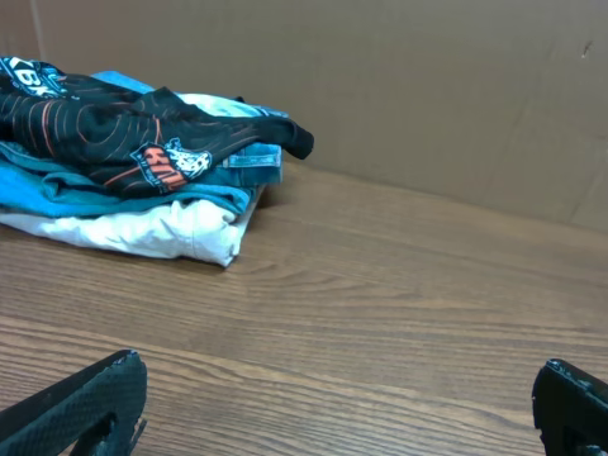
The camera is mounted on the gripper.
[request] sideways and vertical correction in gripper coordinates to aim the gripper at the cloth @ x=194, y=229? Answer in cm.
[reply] left: 12.6 centimeters, then down: 8.2 centimeters
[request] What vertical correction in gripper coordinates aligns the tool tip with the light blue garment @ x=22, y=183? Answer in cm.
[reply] down: 4.4 centimeters
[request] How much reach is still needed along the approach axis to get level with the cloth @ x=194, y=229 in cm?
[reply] 24.1 centimeters
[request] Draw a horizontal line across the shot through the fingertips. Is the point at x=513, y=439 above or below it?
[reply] below
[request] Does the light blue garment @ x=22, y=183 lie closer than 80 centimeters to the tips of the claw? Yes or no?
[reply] yes
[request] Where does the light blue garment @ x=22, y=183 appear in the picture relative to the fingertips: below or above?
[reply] above
